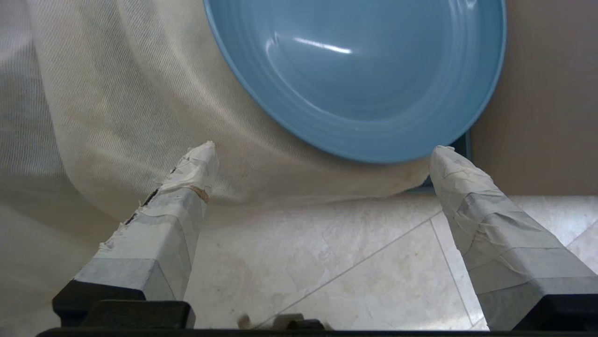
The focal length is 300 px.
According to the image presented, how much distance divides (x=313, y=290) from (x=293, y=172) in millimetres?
573

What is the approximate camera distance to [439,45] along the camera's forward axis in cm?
20.3

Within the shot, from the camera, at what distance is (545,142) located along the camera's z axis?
0.678 ft

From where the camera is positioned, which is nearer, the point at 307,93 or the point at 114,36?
the point at 114,36

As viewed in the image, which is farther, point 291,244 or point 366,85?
point 291,244

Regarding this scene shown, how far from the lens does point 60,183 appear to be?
0.549 ft

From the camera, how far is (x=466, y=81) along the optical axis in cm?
20.0

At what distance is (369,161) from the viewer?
0.17 metres

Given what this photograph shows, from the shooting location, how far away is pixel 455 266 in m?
0.82

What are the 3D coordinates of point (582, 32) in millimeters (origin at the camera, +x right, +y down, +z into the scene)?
(177, -88, 188)

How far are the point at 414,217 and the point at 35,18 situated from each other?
79.6 centimetres

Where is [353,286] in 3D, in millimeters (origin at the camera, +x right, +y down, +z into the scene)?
(130, 267, 721)

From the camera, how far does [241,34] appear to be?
0.518ft

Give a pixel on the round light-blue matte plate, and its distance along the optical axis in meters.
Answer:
[365,70], 0.190 meters

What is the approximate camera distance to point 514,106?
22.7 cm

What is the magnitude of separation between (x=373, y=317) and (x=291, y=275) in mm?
242

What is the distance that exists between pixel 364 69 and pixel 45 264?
0.24 m

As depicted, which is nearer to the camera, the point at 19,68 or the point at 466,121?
the point at 19,68
